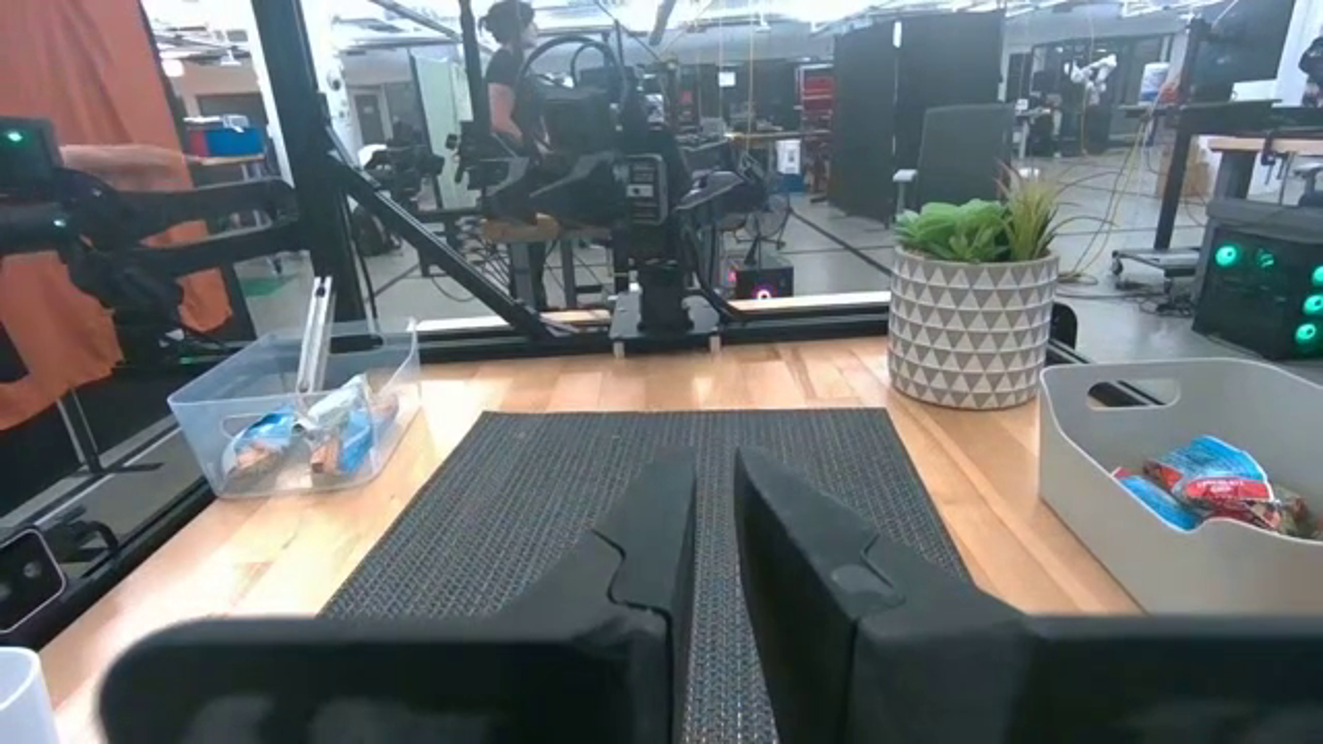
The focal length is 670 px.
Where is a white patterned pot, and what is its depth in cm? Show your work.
Location: (972, 308)
Endpoints: (969, 408), (974, 266)
Span in pixels = √((974 - 969)² + (408 - 266)²) = 142 px
Real span ≈ 12.0 cm
Depth = focal length · real span / span in pixels = 670 · 12.0 / 142 = 56.6 cm
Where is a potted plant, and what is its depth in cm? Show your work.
Location: (976, 261)
Endpoints: (952, 406), (986, 200)
Span in pixels = √((986 - 952)² + (406 - 200)²) = 209 px
Real span ≈ 17.4 cm
Depth = focal length · real span / span in pixels = 670 · 17.4 / 209 = 55.8 cm
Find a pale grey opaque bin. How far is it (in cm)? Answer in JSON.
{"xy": [1224, 567], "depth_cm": 27.7}
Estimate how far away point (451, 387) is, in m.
0.69
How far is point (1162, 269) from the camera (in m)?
3.61
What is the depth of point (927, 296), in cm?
54.9
